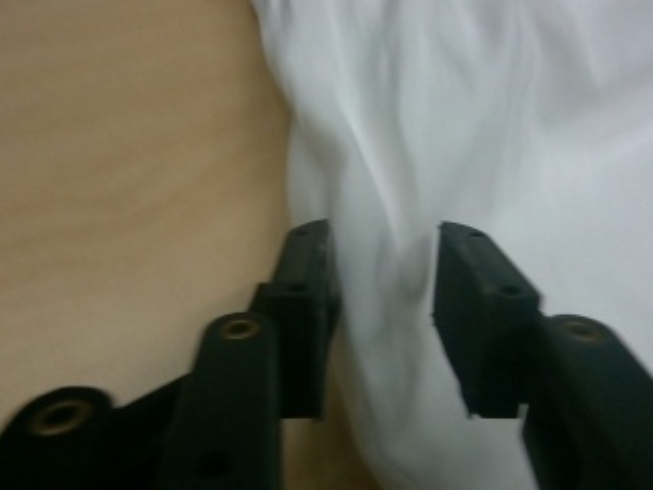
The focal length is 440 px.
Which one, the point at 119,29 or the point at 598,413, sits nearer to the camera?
the point at 598,413

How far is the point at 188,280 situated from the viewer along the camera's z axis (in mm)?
148

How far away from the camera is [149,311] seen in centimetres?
14.2

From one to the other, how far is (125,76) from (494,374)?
0.648 ft

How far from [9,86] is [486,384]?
224 millimetres

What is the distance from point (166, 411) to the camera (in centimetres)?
6.7

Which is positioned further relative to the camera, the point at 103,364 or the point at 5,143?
the point at 5,143

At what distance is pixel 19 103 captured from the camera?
19.0cm

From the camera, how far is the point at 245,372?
0.205 ft

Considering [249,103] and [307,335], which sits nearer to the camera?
[307,335]

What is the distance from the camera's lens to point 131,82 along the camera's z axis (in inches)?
7.79

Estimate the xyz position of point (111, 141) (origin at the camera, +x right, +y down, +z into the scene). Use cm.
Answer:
(-8.6, -4.1, 18.0)

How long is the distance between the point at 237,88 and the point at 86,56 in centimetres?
7.4

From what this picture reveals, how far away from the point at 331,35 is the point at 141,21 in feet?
0.411

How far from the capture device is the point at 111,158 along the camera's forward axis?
0.575 ft

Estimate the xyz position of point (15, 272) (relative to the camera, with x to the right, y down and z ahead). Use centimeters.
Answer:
(-10.2, 0.9, 14.9)

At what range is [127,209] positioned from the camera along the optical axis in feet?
0.534

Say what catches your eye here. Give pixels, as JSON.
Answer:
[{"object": "dress", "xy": [525, 123]}]
